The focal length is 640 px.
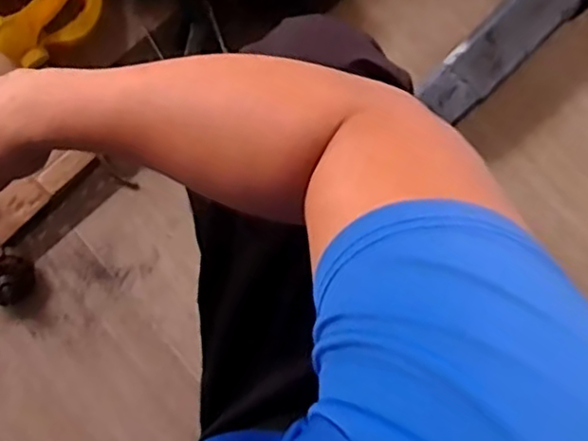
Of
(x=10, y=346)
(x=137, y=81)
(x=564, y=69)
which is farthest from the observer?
(x=564, y=69)

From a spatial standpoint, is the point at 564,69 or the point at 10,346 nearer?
the point at 10,346

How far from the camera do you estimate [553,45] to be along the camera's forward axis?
0.984 meters

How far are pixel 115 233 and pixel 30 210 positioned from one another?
12.6 centimetres

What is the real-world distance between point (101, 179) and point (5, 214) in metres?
0.146

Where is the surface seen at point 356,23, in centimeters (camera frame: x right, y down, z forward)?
(8.8, -29.1, 94.7)

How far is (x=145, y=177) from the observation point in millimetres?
899

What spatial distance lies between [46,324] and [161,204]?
0.774 feet

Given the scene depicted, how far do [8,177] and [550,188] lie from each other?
0.773 meters

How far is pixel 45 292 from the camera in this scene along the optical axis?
878 mm

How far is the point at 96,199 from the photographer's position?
2.916 feet

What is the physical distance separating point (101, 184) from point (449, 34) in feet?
1.783

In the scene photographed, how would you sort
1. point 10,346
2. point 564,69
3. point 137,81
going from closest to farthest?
1. point 137,81
2. point 10,346
3. point 564,69

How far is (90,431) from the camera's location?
2.885 feet

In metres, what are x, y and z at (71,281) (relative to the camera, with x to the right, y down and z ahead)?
(-0.317, 0.088, 0.883)

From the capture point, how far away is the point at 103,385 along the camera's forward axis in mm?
889

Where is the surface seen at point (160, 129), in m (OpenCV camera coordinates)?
(-0.082, -0.056, 0.383)

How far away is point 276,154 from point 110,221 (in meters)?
0.587

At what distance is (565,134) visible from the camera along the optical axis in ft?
3.237

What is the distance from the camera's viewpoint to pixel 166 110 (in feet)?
1.249

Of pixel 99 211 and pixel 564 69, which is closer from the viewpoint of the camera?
pixel 99 211

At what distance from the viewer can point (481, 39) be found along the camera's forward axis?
0.882m

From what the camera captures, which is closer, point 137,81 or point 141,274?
point 137,81
